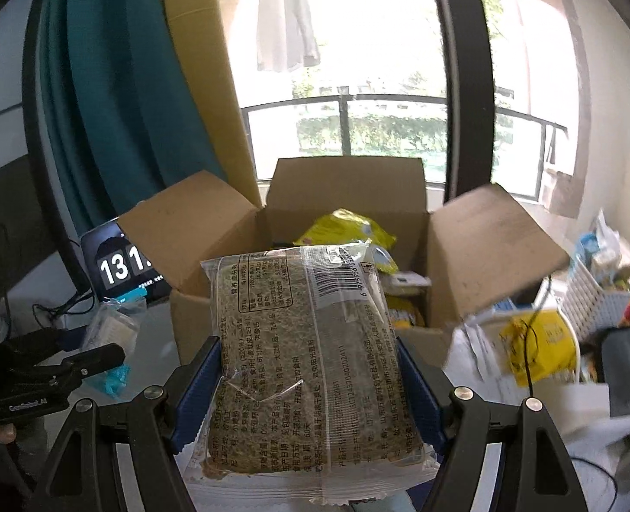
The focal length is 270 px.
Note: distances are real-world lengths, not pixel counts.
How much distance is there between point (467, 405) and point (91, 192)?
0.696 m

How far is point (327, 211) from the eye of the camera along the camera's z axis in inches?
16.15

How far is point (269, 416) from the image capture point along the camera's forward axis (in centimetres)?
8.1

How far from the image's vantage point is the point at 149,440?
1.78 inches

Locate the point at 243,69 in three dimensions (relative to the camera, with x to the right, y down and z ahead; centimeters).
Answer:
(-51.0, -138.9, 156.7)

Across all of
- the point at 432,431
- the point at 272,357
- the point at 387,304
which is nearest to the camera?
the point at 432,431

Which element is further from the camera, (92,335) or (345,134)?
(345,134)

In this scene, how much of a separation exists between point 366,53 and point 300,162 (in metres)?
1.539

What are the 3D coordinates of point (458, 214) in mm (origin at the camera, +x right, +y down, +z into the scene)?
(183, -54, 303)

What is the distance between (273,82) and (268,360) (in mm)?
2010

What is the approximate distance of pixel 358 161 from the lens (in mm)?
429

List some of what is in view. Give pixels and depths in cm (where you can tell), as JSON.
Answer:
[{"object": "brown bread pack", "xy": [307, 356], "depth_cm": 9.9}, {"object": "white slatted basket", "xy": [593, 296]}, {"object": "yellow bag", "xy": [537, 348]}]

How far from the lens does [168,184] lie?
0.435 m

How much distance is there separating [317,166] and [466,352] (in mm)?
372

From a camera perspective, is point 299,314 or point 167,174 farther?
point 167,174

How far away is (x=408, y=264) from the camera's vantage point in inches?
16.33

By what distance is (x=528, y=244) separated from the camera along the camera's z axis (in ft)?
0.607

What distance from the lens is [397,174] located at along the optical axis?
1.325 feet
